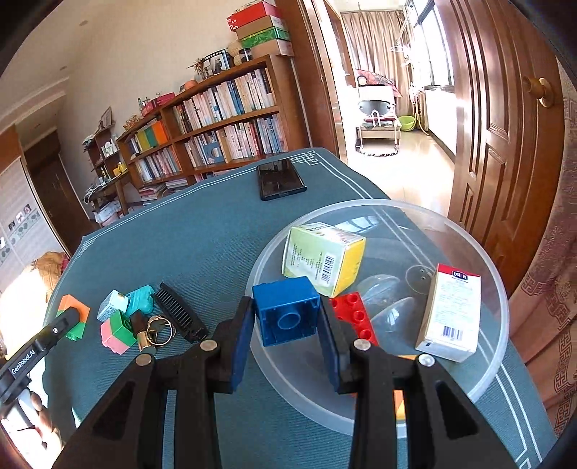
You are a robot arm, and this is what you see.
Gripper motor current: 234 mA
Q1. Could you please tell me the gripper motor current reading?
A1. The gripper motor current is 234 mA.

Q2. Range to the lipstick located at [142, 333]? Use a full sentence.
A2. The depth of the lipstick located at [142, 333] is 0.187 m.

Q3. Where along the depth axis is the pink-and-green block located at [117, 331], counting from the camera? Use a full sentence.
A3. The camera is separated from the pink-and-green block located at [117, 331] by 0.179 m.

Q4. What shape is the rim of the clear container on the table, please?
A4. The rim of the container is round.

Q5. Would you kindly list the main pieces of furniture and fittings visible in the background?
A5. Bookshelves, a wooden door and curtains.

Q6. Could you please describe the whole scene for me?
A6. A black gripper is holding a blue block over a clear bowl with several items in it, on a table with a blue-green cover. Small colourful items and a flat black device also lie on the table. Behind it are bookshelves and an open wooden door leading to a bright room.

Q7. The blue block located at [284, 310] to the black comb located at [180, 312], how far? Use a full sentence.
A7. A string stretched from the blue block located at [284, 310] to the black comb located at [180, 312] would measure 0.151 m.

